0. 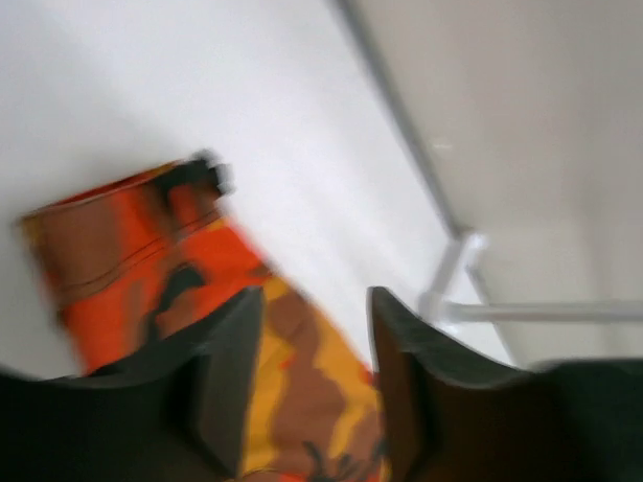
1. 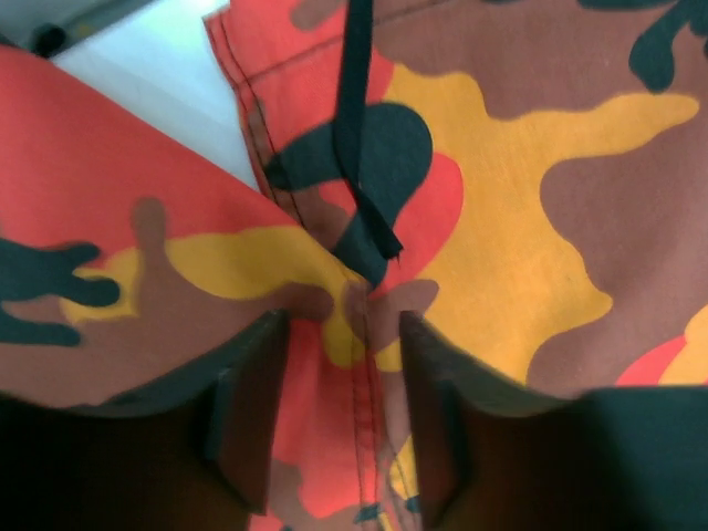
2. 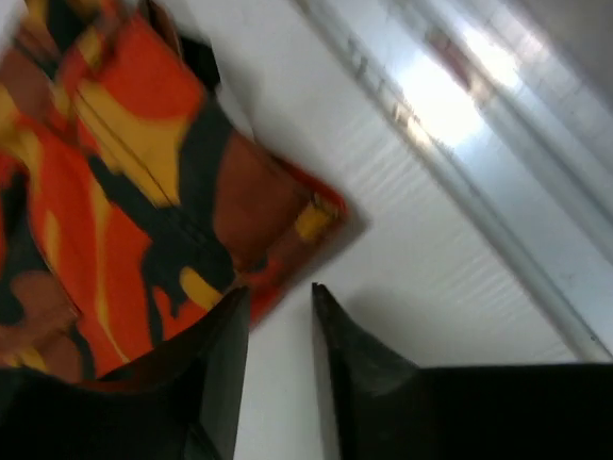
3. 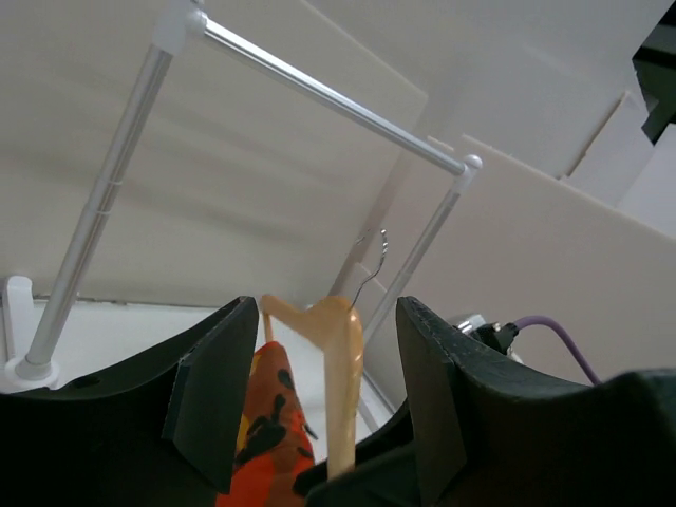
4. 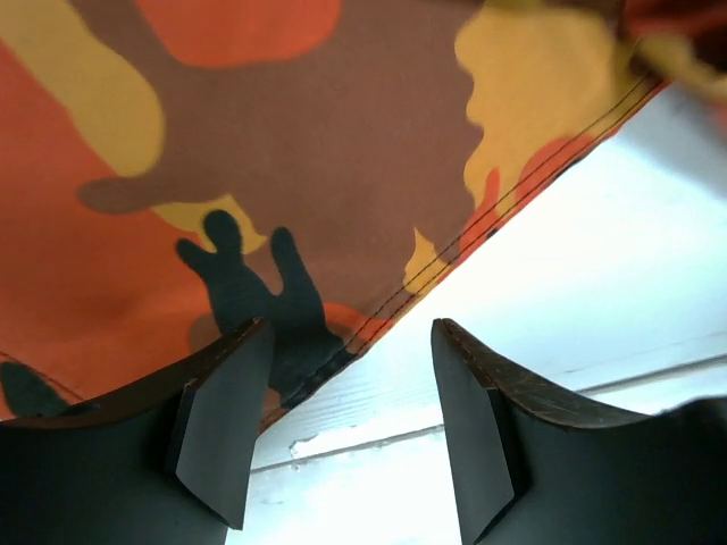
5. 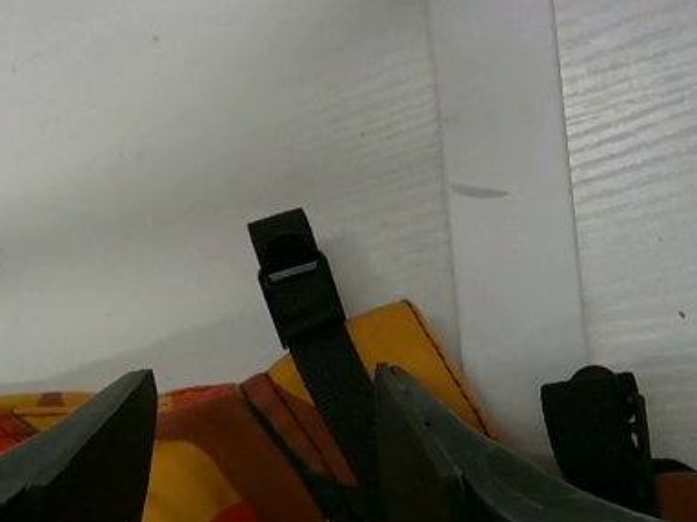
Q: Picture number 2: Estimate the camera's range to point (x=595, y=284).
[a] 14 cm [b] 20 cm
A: [a]
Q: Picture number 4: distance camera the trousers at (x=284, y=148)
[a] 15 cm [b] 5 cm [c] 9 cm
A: [a]
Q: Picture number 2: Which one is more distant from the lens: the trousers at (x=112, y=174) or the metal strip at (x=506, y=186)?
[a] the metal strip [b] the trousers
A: [b]
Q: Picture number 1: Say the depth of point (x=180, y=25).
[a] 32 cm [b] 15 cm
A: [b]
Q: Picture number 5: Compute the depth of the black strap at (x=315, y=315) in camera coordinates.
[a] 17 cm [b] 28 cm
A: [a]
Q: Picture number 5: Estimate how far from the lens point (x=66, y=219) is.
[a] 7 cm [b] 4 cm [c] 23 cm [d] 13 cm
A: [c]
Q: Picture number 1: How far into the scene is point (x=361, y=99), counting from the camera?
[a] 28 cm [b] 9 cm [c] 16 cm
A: [c]
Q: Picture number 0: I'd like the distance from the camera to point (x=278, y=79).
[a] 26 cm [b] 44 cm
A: [b]
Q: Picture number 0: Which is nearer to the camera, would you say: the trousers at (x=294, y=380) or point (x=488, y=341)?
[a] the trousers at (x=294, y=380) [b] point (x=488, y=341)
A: [a]
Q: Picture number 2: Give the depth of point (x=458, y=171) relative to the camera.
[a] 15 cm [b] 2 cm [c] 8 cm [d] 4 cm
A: [a]
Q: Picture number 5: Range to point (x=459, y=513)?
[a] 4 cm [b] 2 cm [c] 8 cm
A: [c]
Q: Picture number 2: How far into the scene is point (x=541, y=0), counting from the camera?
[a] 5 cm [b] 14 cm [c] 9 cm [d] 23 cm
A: [b]
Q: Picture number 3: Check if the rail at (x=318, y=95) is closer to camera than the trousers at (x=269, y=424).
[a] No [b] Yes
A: [a]
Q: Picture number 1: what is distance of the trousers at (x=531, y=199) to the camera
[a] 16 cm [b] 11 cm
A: [a]
